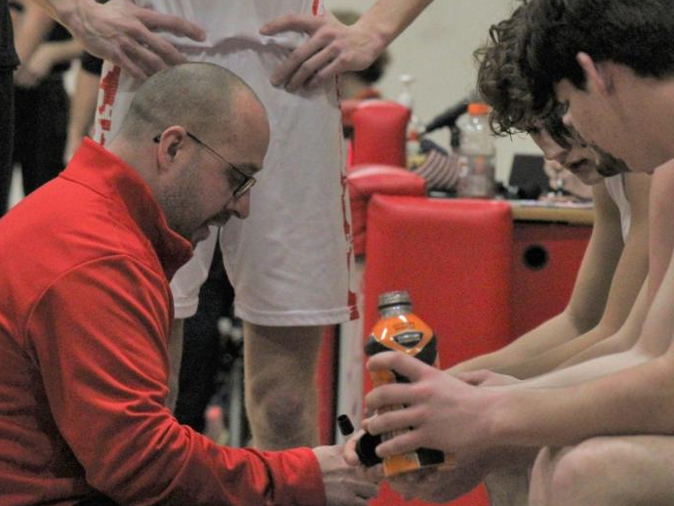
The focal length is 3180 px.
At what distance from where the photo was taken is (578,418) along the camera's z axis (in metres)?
3.61

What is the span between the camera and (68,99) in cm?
1269

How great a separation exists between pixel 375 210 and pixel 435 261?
7.0 inches

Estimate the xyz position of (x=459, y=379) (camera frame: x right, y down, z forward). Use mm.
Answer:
(159, 163, 4106)

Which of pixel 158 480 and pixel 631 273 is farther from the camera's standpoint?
pixel 631 273

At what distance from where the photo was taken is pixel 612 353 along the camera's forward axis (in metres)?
4.86

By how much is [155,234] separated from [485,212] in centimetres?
233

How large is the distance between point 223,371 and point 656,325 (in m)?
7.40

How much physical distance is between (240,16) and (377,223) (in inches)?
61.0

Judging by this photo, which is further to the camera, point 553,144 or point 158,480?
point 553,144

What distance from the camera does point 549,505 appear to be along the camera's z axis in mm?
3584

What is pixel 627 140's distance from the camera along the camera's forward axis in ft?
12.7

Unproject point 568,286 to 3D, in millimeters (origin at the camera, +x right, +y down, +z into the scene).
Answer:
(509, 74, 6990)

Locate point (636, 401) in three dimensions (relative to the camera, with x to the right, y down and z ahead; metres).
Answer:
(0.33, 0.17, 3.53)

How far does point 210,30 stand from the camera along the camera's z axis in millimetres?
5301

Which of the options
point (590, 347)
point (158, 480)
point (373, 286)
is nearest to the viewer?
point (158, 480)

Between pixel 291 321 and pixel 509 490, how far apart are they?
1.50 ft

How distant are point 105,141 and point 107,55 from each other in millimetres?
142

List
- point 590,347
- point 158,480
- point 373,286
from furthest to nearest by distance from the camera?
point 373,286 → point 590,347 → point 158,480

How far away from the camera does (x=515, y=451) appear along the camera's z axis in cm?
426

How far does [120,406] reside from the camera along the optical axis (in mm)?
4025

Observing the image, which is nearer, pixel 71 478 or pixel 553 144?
pixel 71 478

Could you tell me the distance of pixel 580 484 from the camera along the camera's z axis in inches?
137
